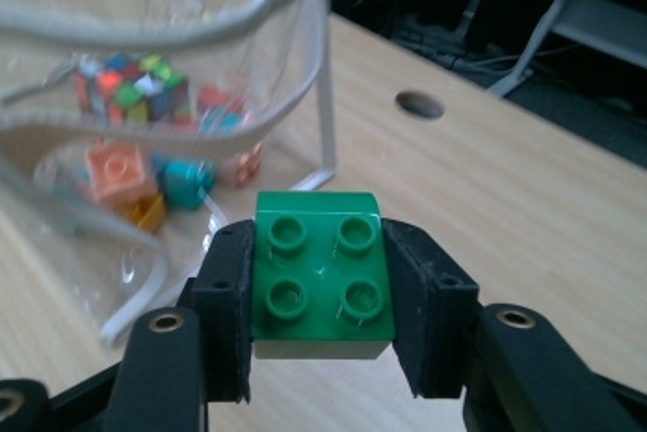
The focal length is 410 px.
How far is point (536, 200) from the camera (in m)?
0.333
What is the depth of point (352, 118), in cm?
37.7
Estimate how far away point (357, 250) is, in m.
0.090
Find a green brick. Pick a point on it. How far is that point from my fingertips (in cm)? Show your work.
Where the fingertips would meet: pixel (316, 247), depth ≈ 11.2 cm
Green brick: pixel (320, 300), depth ≈ 8.7 cm
Ahead = object depth - fingertip depth = 8.7 - 11.2 = -2.5 cm
Right of the fingertips ≈ -0.1 cm
Down from the fingertips ≈ 1.0 cm
Distance = sqrt(ahead^2 + right^2 + down^2) = sqrt((-2.5)^2 + (-0.1)^2 + 1.0^2) = 2.7 cm
